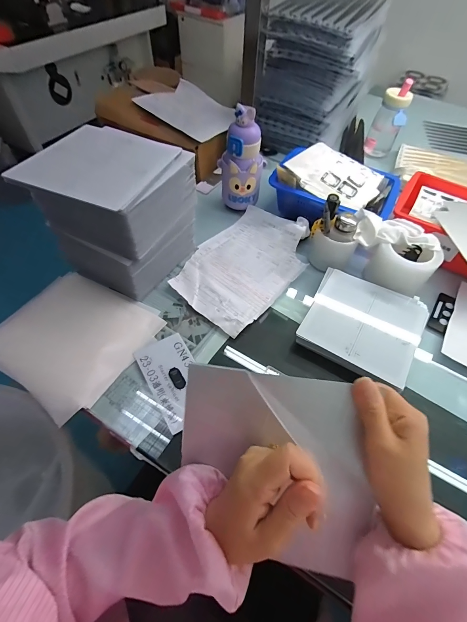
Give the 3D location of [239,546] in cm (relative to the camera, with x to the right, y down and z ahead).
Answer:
(0.4, 16.9, 20.9)

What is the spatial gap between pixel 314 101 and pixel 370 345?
0.672 meters

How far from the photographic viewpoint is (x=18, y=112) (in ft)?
6.458

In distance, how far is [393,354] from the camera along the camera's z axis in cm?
47.4

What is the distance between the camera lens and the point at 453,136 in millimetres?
1059

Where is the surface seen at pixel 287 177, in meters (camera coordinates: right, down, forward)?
(0.115, -0.282, 0.641)

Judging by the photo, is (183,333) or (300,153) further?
(300,153)

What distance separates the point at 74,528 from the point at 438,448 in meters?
0.481

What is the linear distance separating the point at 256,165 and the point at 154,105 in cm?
48.4

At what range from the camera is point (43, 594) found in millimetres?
241

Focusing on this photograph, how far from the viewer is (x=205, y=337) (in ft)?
1.687

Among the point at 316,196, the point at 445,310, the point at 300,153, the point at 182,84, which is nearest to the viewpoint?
the point at 445,310

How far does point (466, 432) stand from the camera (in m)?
0.418

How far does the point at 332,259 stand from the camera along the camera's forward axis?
23.31 inches

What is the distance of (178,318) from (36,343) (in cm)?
22.7

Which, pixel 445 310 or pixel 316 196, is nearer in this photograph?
pixel 445 310

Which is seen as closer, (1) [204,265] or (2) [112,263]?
(2) [112,263]

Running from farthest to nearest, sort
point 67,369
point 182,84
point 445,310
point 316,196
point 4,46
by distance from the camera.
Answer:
point 4,46 > point 182,84 > point 316,196 > point 445,310 > point 67,369

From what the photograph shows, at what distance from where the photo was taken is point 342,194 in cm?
65.5

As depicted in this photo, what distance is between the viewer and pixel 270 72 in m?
0.783

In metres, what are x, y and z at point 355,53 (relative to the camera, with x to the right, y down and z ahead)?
(0.284, -0.600, 0.713)

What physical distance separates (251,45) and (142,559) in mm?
950

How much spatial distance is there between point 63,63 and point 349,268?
260.9 cm
